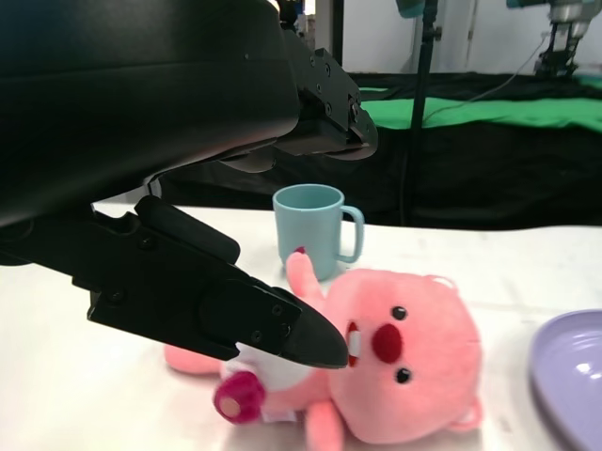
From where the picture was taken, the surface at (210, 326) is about 98 millimetres away.
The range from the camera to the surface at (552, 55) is 1159 millimetres.
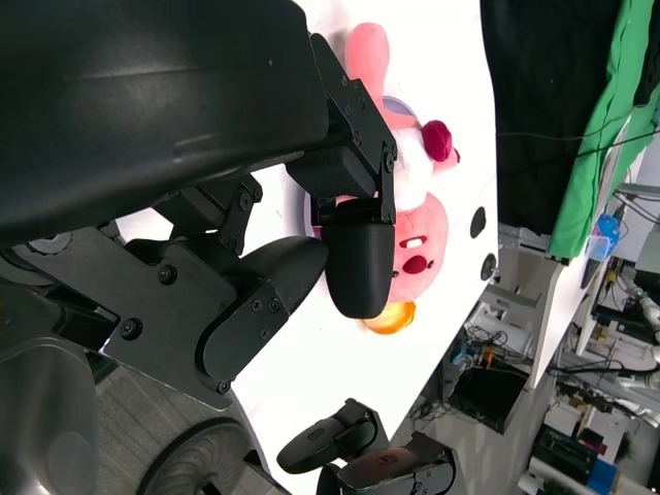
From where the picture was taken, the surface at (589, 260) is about 1505 millimetres away.
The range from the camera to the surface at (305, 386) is 472 millimetres.
